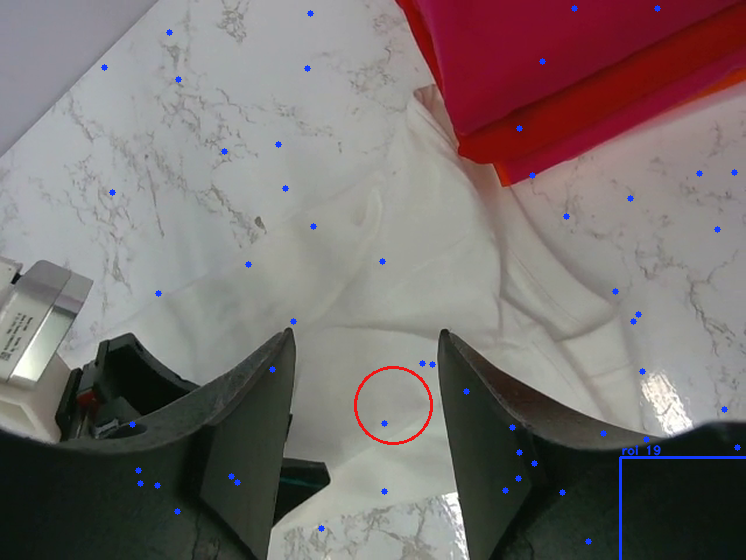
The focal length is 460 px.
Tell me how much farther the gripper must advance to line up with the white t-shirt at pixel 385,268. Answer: The white t-shirt at pixel 385,268: 13.5 cm.
